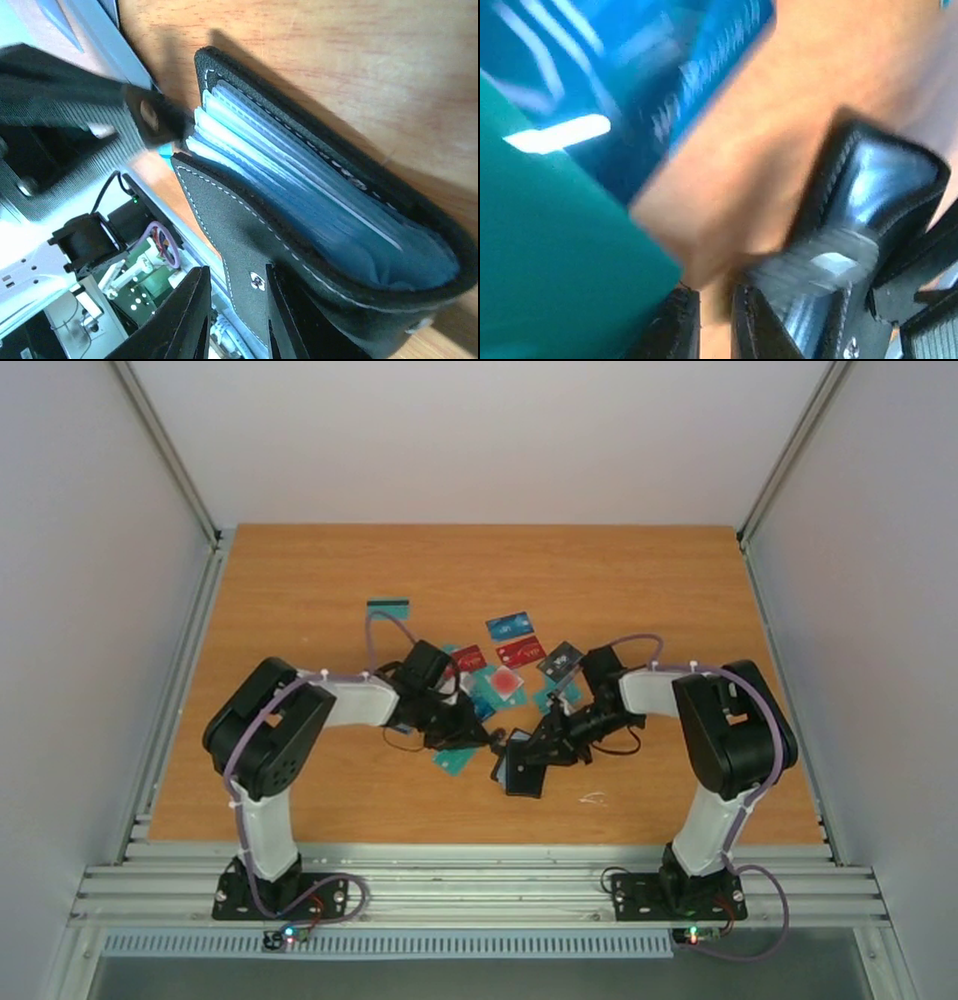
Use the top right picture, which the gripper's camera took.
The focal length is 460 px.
Operator: whats the distance to the blue card at (610, 13) from the gripper fingers
Options: 40 mm | 66 mm
Robot: 66 mm
Operator: Can you tell me the distance from the gripper's fingers to the holder at (873, 183)?
Options: 62 mm | 34 mm
Robot: 62 mm
